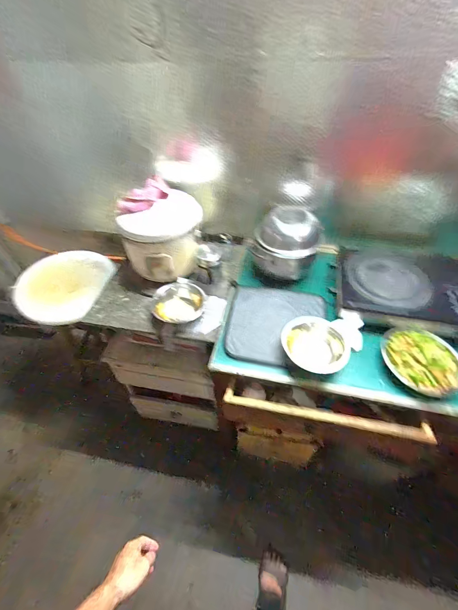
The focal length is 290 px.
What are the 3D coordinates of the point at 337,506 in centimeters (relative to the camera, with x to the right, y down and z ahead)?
(45.8, 84.8, 123.3)

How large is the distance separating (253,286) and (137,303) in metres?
0.42

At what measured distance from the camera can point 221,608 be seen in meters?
1.10

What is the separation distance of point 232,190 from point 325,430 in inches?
44.79

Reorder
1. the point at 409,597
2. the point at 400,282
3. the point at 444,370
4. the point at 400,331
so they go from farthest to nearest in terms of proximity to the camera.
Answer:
the point at 409,597, the point at 400,282, the point at 400,331, the point at 444,370

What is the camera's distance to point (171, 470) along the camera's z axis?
50.51 inches

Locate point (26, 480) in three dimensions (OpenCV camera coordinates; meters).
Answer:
(-0.976, 0.847, 1.413)

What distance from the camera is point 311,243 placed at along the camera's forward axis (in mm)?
963

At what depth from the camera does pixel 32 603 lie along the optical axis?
3.884 ft

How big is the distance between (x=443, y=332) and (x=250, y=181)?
89.1 centimetres

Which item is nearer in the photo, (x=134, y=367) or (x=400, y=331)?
(x=400, y=331)

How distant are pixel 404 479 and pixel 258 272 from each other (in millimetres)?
1037

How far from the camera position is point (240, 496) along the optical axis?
1.26 metres

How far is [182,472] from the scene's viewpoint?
129.0 cm

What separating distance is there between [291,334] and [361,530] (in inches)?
39.07

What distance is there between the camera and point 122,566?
51.8 centimetres

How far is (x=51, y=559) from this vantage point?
1287 mm

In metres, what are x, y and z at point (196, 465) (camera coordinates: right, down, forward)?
(-0.142, 0.710, 1.293)

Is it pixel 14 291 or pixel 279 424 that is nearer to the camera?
pixel 14 291

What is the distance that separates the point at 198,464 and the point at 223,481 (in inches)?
5.19

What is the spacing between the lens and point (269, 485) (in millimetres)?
1276

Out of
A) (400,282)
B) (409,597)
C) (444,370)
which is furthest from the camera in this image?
(409,597)

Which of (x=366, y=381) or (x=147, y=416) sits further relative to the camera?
(x=147, y=416)
